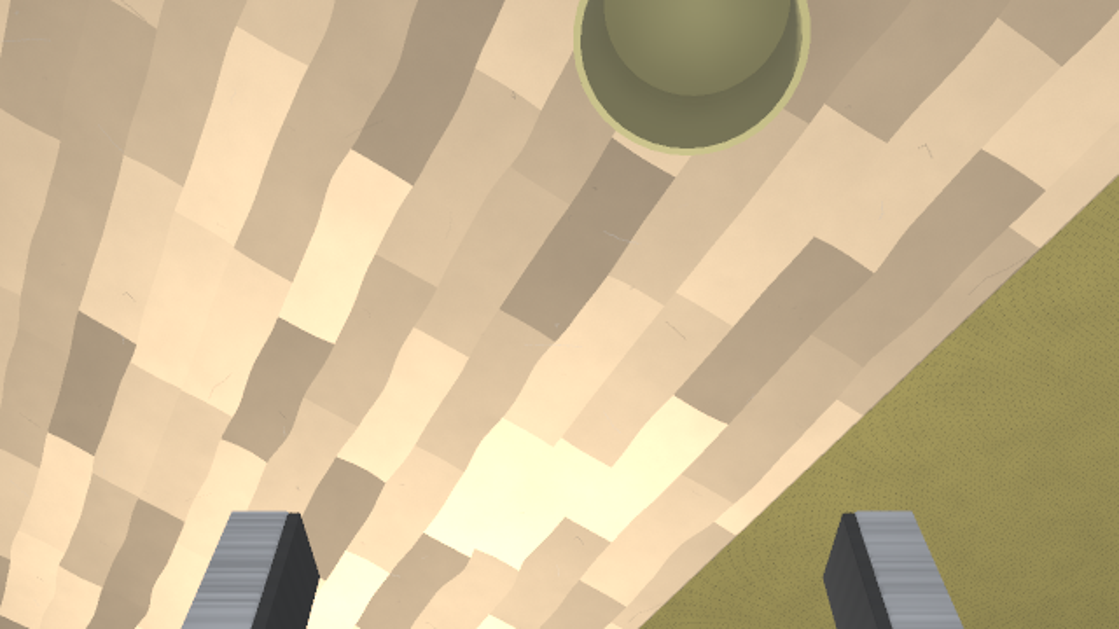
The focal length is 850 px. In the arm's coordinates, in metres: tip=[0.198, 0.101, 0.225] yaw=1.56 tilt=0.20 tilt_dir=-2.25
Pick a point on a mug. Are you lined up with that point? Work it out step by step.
Mug: pixel (689, 67)
Where the gripper would land: (679, 31)
Error right in the picture ~ 0.005 m
Error up in the picture ~ -0.016 m
Picture right, in the arm's axes = (cos(yaw), sin(yaw)) = (cos(1.56), sin(1.56)) = (0.011, 1.000)
Picture up, in the arm's axes = (-sin(yaw), cos(yaw)) = (-1.000, 0.011)
Move = error right * picture right + error up * picture up = 0.005 * (0.011, 1.000) + (-0.016) * (-1.000, 0.011) = (0.016, 0.005) m
Target = tip + move = (0.198, 0.101) + (0.016, 0.005) = (0.214, 0.106) m
Distance to move = sqrt(0.016**2 + 0.005**2) = 0.017 m
Lined up (within 0.02 m)? 0.017 < 0.02, so yes
